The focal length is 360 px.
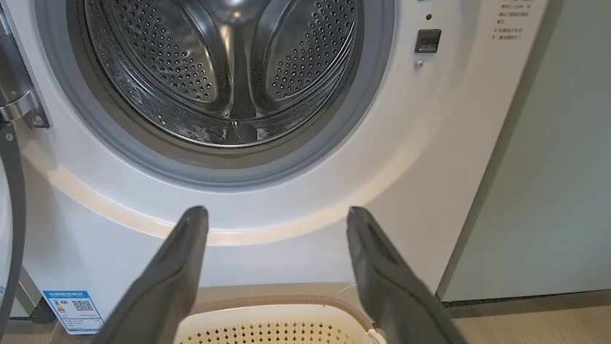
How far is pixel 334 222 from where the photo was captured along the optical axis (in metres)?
0.46

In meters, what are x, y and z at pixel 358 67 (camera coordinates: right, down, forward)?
(0.052, -0.103, 0.359)

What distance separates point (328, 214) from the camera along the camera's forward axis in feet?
1.51

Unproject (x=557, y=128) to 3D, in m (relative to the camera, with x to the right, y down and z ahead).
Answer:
(0.275, -0.048, 0.405)

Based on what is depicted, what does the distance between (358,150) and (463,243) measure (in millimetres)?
217

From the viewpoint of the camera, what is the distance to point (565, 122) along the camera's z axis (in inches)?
15.81

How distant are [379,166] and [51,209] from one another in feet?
1.29

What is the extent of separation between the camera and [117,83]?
38.2 cm

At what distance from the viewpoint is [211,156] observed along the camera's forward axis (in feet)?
1.41

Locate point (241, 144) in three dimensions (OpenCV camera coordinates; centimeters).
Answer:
(-8.1, -3.4, 44.7)

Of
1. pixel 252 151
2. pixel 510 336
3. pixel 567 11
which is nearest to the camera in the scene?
pixel 567 11

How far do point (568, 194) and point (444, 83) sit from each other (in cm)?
24.6

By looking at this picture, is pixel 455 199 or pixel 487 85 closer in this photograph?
pixel 487 85

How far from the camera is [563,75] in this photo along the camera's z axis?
0.37 metres

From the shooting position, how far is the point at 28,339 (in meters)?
0.59

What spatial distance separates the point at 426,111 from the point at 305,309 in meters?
0.31

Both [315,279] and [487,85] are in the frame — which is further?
[315,279]

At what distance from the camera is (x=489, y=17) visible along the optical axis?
1.059 feet

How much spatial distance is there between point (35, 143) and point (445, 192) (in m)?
0.47

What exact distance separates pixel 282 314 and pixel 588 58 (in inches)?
18.44

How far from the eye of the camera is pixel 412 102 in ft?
1.26

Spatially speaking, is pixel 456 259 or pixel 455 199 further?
pixel 456 259

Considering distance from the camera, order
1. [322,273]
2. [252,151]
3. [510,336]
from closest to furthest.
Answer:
[252,151]
[322,273]
[510,336]
